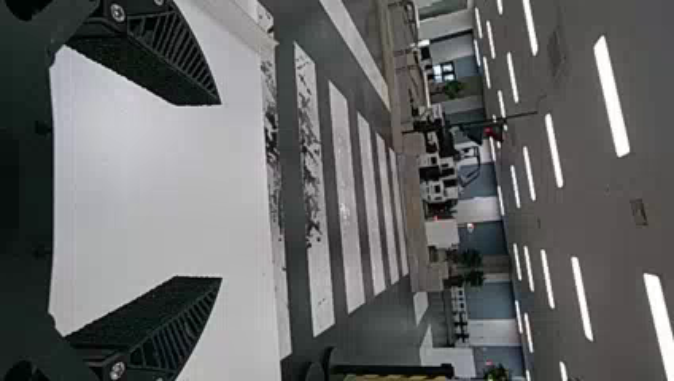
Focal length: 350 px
(1) Hey, which is nearer the camera, the spot at [541, 235] or the spot at [509, 186]? Answer in a sentence.
Solution: That would be the spot at [541, 235].
(2) Please tell me whether the spot at [615, 156] or the spot at [240, 23] is farther from the camera. Answer in a sentence.
Solution: That's the spot at [615, 156].
(3) For this image, determine the depth of the spot at [509, 250]. Answer in a sentence.
Solution: It's 13.38 metres away.
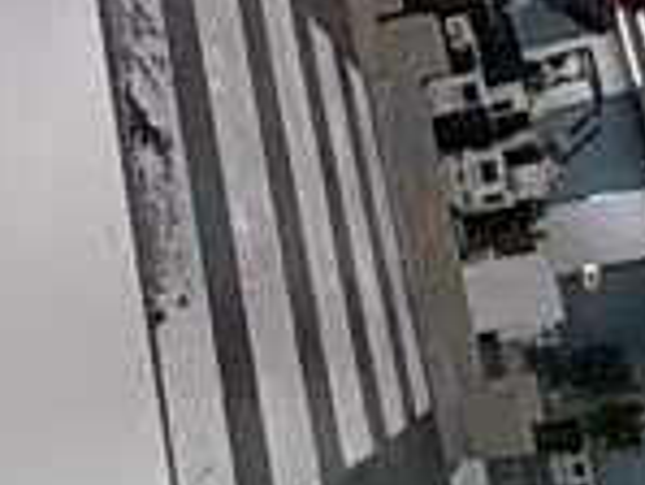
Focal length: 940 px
(4) Hey, which is nearer the camera, the spot at [603, 426] or the spot at [261, 123]? Answer in a sentence.
Solution: That would be the spot at [261, 123].
(5) Please tell me whether the spot at [456, 179] or the spot at [244, 162] is farther from the camera. Answer in a sentence.
Solution: That's the spot at [456, 179].
(6) For this image, determine the depth of the spot at [409, 287]. Answer in a sentence.
Solution: It's 6.49 metres away.
